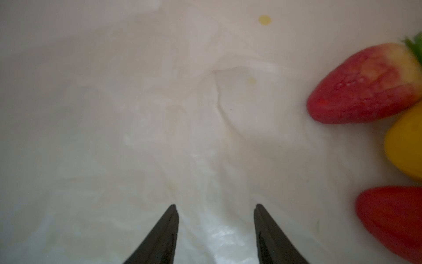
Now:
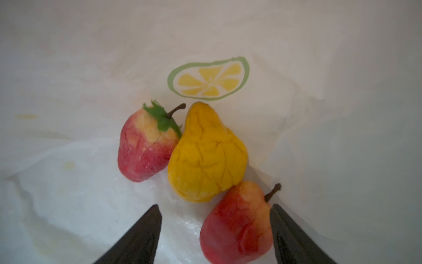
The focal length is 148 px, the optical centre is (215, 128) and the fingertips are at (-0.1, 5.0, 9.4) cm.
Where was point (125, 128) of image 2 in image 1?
[364, 56]
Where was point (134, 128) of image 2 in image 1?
[383, 59]
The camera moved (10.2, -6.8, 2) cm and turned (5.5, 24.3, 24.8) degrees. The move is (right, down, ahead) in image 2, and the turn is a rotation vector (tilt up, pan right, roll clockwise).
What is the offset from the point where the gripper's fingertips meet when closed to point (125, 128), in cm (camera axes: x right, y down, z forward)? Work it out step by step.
In image 1: (364, 56)
Lens distortion: small
Corrected for the turn = (364, 56) rotated by (-5.5, -24.3, -24.8) degrees = (242, 56)
Parallax in x = 242 - 125 = 117 px
Pixels from centre = 242 - 215 = 27 px
Depth = (focal length * move right - pixels from centre * move ahead) / parallax = (148 * 10.2 - 27 * 2) / 117 = (1509.6 - 54) / 117 = 1455.6 / 117 = 12.4 cm
Right of the camera = (x - centre x) * depth / focal length = (125 - 215) * 12.4 / 148 = -7.5 cm
Down from the camera = (y - centre y) * depth / focal length = (128 - 128) * 12.4 / 148 = 0.0 cm
Offset = (right, down, depth) - fingertips = (-7.5, 0.0, 12.4) - (-0.1, 5.0, 9.4) = (-7.4, -5.0, 3.0) cm
Between the fingers? no
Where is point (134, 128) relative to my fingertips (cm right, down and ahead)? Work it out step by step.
In image 1: (383, 59)
Lens distortion: small
Corrected for the turn = (383, 59) rotated by (-5.5, -24.3, -24.8) degrees = (253, 55)
Parallax in x = 253 - 134 = 119 px
Pixels from centre = 253 - 215 = 38 px
Depth = (focal length * move right - pixels from centre * move ahead) / parallax = (148 * 10.2 - 38 * 2) / 119 = (1509.6 - 76) / 119 = 1433.6 / 119 = 12.0 cm
Right of the camera = (x - centre x) * depth / focal length = (134 - 215) * 12.0 / 148 = -6.6 cm
Down from the camera = (y - centre y) * depth / focal length = (128 - 128) * 12.0 / 148 = 0.0 cm
Offset = (right, down, depth) - fingertips = (-6.6, 0.0, 12.0) - (-0.1, 5.0, 9.4) = (-6.5, -5.0, 2.6) cm
Between the fingers? no
